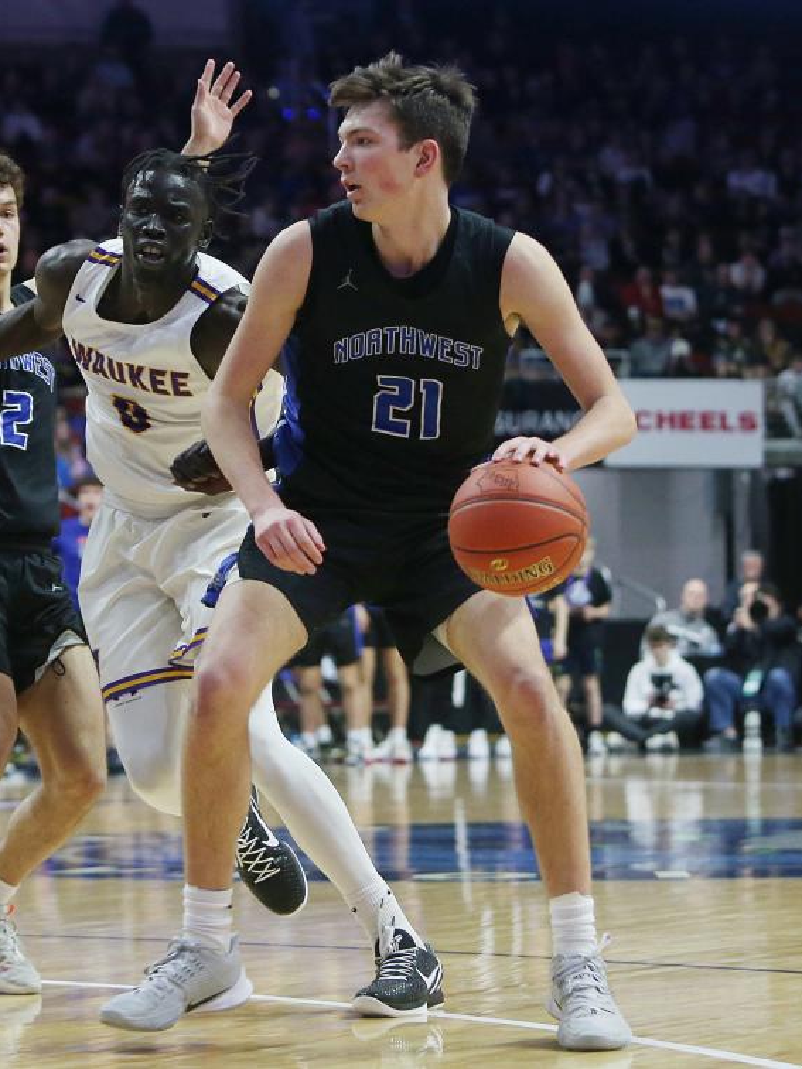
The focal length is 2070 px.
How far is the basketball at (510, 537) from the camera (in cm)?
409.4
